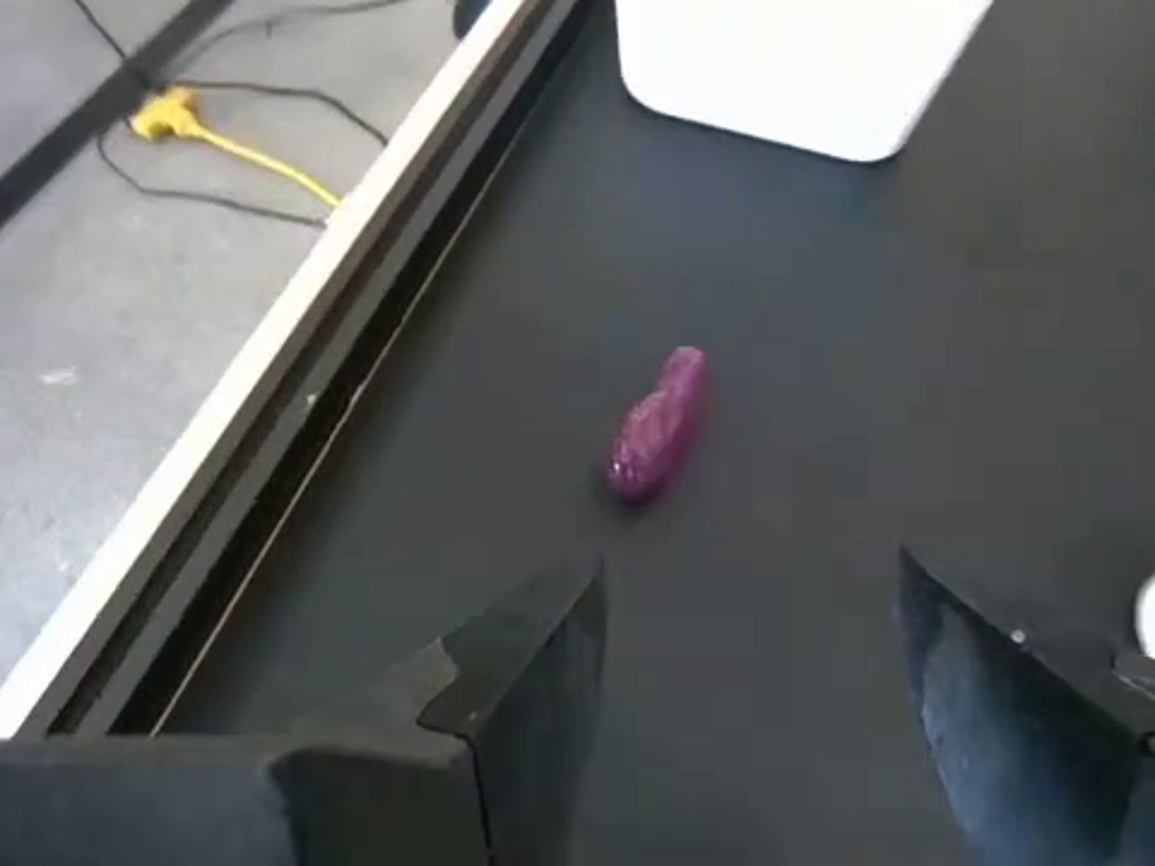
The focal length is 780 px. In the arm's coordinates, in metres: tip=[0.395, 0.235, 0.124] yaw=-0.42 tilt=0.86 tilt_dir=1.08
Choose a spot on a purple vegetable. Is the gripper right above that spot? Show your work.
Purple vegetable: pixel (658, 431)
Spot straight below the gripper: (686, 722)
Gap right in the image ≈ -0.009 m
Gap up in the image ≈ 0.085 m
Image right, in the arm's axes = (cos(yaw), sin(yaw)) = (cos(-0.42), sin(-0.42)) = (0.913, -0.408)
Image up, in the arm's axes = (-sin(yaw), cos(yaw)) = (0.408, 0.913)
Move = gap right · image right + gap up · image up = -0.009 · (0.913, -0.408) + 0.085 · (0.408, 0.913) = (0.026, 0.081) m
Target = tip + move = (0.395, 0.235) + (0.026, 0.081) = (0.421, 0.316) m
Length of the move = √(0.026² + 0.081²) = 0.085 m
Lined up (within 0.02 m)? 0.085 ≥ 0.02, so no
